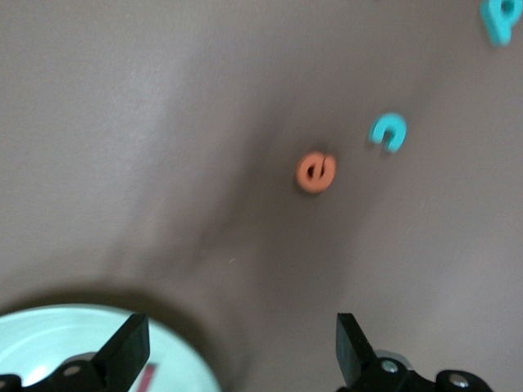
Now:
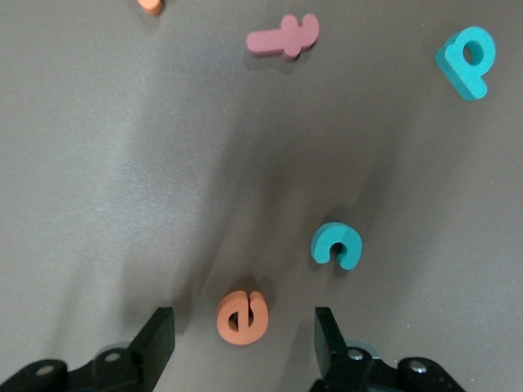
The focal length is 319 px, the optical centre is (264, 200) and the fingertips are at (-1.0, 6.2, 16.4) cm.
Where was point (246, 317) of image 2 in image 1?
[319, 171]
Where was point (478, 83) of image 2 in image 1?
[506, 31]
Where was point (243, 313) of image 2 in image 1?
[318, 167]
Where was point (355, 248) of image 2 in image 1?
[401, 134]
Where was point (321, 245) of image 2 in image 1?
[378, 129]
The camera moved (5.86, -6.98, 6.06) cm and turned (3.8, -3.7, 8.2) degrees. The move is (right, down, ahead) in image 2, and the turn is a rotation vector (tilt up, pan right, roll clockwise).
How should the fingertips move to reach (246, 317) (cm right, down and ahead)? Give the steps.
In image 1: (319, 171)
Lens distortion: small
Without the rotation = (319, 171) rotated by (-3.8, 3.7, -8.2) degrees = (337, 183)
Shift in y = 183 − 317 = -134 px
Pixels from centre = 183 − 200 = -17 px
Depth = (focal length × move down − pixels from centre × move ahead) ÷ shift = (319 × (-6.98) − (-17) × 6.06) ÷ (-134) = (-2226.62 − (-103.02)) ÷ (-134) = -2123.6 ÷ (-134) = 15.8 cm
Right of the camera = (x − centre x) × depth ÷ focal length = (246 − 264) × 15.8 ÷ 319 = -0.9 cm
Down from the camera = (y − centre y) × depth ÷ focal length = (317 − 200) × 15.8 ÷ 319 = 5.8 cm
Offset = (right, down, depth) − fingertips = (-0.9, 5.8, 15.8) − (-1.0, 6.2, 16.4) = (0.1, -0.4, -0.6) cm
Between the fingers? yes
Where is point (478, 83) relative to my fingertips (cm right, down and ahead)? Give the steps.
In image 1: (506, 31)
Lens distortion: small
Without the rotation = (506, 31) rotated by (-3.8, 3.7, -8.2) degrees = (504, 15)
Shift in y = 15 − 83 = -68 px
Pixels from centre = 15 − 200 = -185 px
Depth = (focal length × move down − pixels from centre × move ahead) ÷ shift = (319 × (-6.98) − (-185) × 6.06) ÷ (-68) = (-2226.62 − (-1121.1)) ÷ (-68) = -1105.52 ÷ (-68) = 16.3 cm
Right of the camera ≈ 11.1 cm
Down from the camera ≈ -6.0 cm
Offset = (right, down, depth) − fingertips = (11.1, -6.0, 16.3) − (-1.0, 6.2, 16.4) = (12.1, -12.2, -0.1) cm
Between the fingers? no
